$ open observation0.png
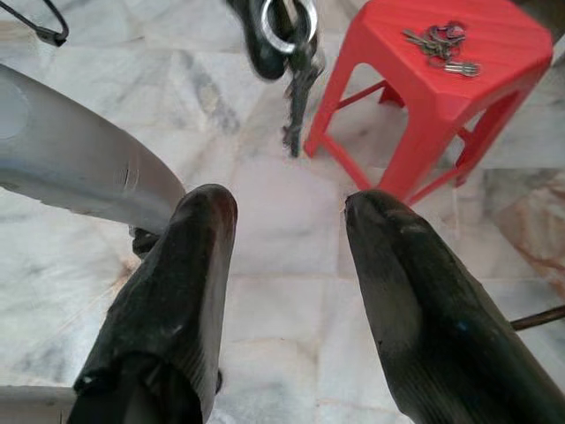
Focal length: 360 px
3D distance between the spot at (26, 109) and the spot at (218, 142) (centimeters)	81.3
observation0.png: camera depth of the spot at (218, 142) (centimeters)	105.1
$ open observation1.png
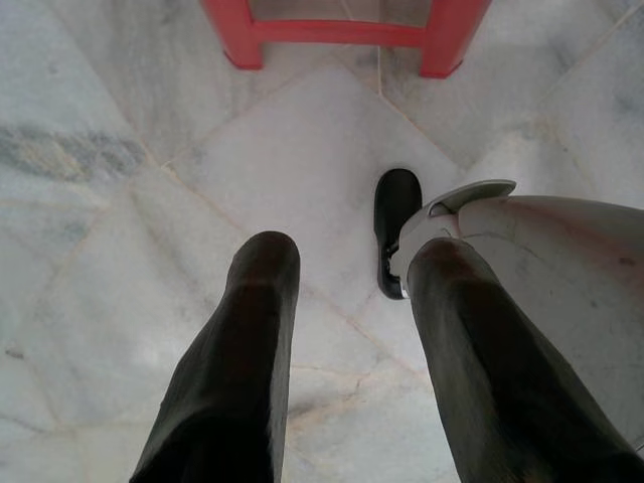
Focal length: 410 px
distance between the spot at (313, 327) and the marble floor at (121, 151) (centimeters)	42.2
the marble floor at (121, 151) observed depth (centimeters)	65.0
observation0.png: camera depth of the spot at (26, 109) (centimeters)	24.7
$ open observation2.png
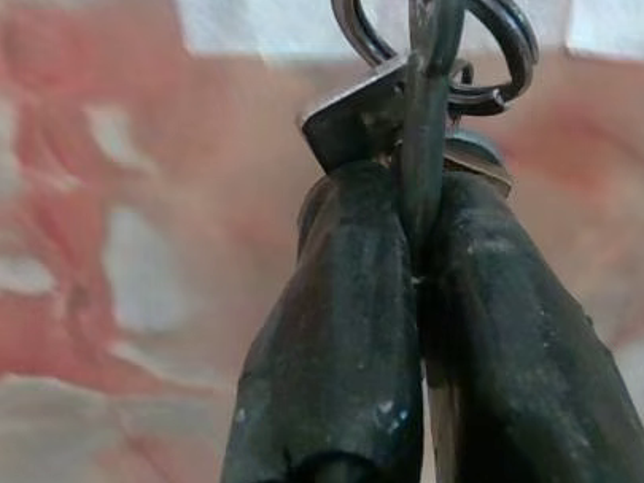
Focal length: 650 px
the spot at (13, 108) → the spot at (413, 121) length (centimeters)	9.6
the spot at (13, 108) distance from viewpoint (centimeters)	13.4
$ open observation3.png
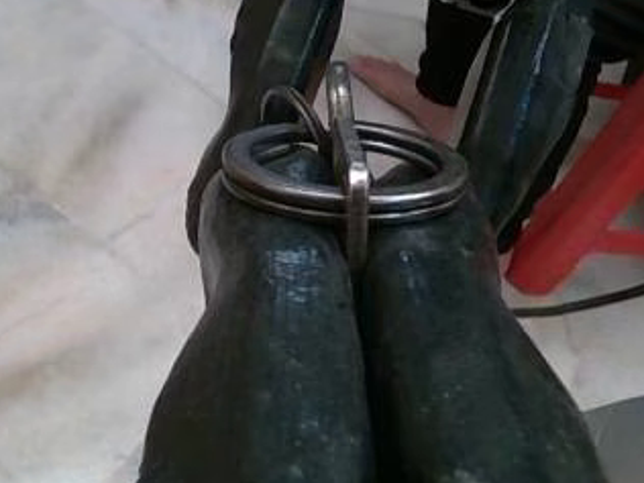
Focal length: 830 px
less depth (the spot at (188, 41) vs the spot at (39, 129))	spot at (39, 129)
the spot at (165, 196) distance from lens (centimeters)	113.1
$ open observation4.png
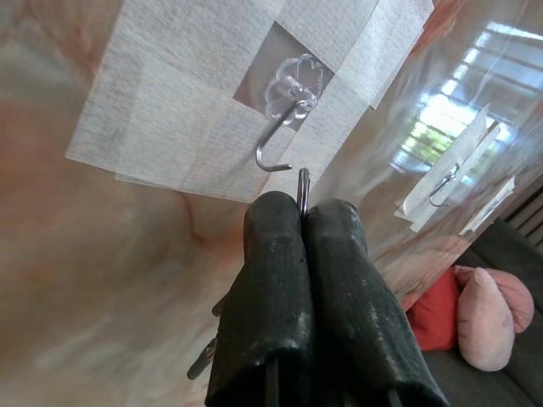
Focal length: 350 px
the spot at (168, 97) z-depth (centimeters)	9.5
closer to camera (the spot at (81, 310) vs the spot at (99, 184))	spot at (99, 184)
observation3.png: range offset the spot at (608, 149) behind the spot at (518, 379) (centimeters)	95.1
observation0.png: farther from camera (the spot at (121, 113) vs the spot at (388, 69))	spot at (121, 113)
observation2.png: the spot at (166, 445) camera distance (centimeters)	19.9
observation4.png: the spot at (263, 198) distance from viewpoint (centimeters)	10.0
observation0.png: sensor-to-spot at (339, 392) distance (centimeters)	77.3
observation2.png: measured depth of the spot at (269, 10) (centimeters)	12.1
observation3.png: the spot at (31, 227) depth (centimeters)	104.0
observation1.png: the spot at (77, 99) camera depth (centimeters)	64.2
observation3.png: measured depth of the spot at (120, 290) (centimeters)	102.3
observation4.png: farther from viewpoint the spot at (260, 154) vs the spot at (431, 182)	spot at (431, 182)
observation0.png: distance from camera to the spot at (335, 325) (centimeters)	83.4
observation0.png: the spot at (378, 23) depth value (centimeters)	62.4
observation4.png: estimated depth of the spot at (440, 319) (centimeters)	90.2
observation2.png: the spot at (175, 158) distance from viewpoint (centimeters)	14.2
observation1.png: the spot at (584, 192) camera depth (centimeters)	62.1
